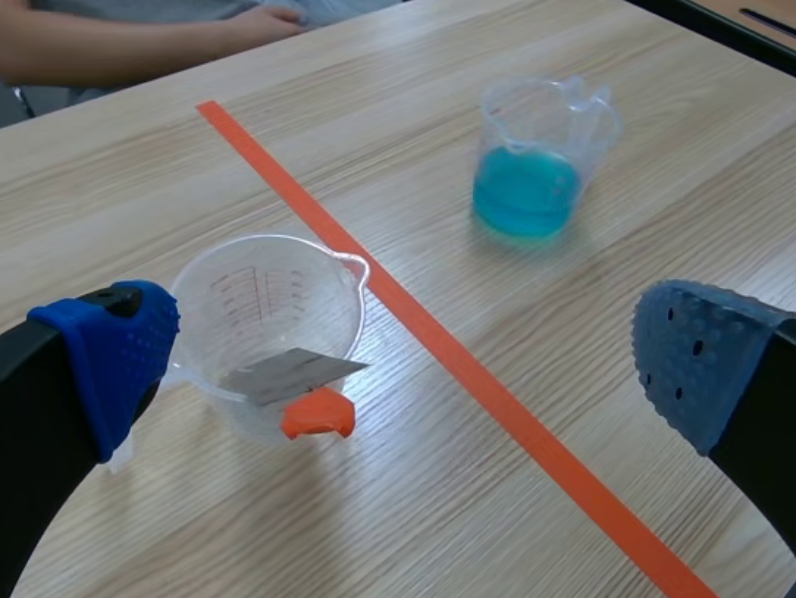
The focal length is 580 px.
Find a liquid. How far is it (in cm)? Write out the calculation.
Location: (526, 193)
Endpoints: (475, 190), (577, 195)
Span in pixels = √((577 - 475)² + (195 - 190)²) = 102 px
Real span ≈ 7.1 cm
Distance = focal length · real span / span in pixels = 580 · 7.1 / 102 = 40.4 cm
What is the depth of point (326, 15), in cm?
206.4
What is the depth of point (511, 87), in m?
0.417
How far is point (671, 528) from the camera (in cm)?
29.7
